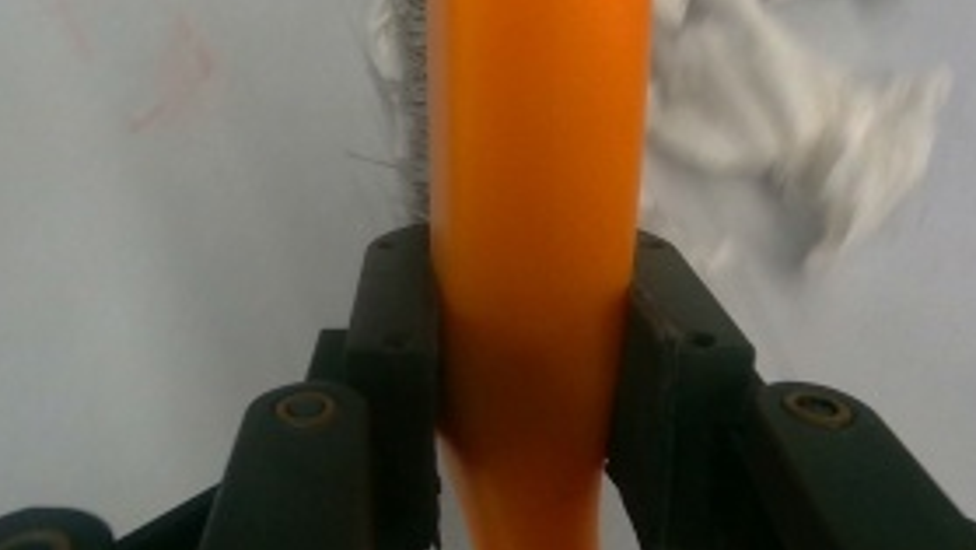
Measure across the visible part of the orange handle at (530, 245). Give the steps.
Physical size ≈ 2.3 cm
Endpoints: (432, 245), (631, 245)
Apparent size = 631 − 432 = 199 px
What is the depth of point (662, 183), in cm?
15.1
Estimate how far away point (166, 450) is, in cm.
16.6
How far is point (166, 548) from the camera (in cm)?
6.6
